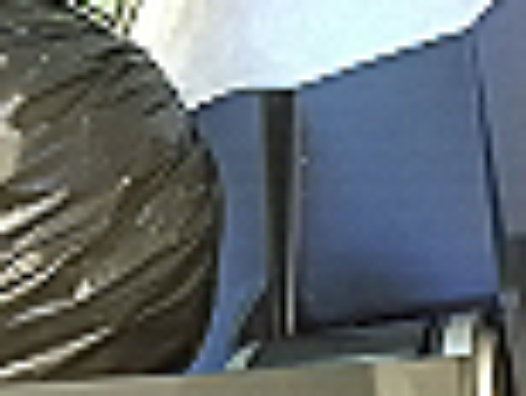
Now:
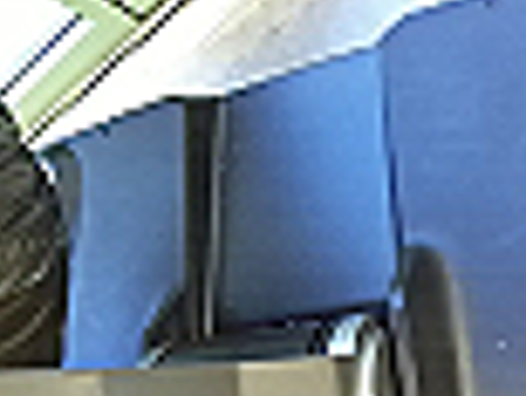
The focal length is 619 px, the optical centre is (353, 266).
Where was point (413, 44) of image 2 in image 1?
[512, 25]
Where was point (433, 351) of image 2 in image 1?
out of view
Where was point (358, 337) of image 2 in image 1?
[474, 337]
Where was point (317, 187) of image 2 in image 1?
[403, 181]
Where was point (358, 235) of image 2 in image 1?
[450, 231]
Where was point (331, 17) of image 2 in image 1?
[391, 10]
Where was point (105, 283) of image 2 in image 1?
hidden
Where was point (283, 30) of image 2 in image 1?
[340, 25]
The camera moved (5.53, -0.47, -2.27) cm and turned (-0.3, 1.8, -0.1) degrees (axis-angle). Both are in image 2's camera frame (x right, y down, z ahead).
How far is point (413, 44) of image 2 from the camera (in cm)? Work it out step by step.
Match in image 1: (512, 25)
Lens distortion: small
Corrected for the turn = (512, 25) rotated by (0.3, -1.8, 0.1) degrees = (492, 23)
Shift in x = 492 - 413 = 79 px
Pixels from centre = 492 - 353 = 139 px
Depth = (focal length · move right - pixels from centre · move ahead) / shift = (619 · 5.53 - 139 · (-2.27)) / 79 = (3423.07 - (-315.53)) / 79 = 3738.6 / 79 = 47.3 cm
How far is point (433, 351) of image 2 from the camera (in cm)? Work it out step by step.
Match in image 1: out of view, so can't triangulate
Depth ≈ 42.3 cm
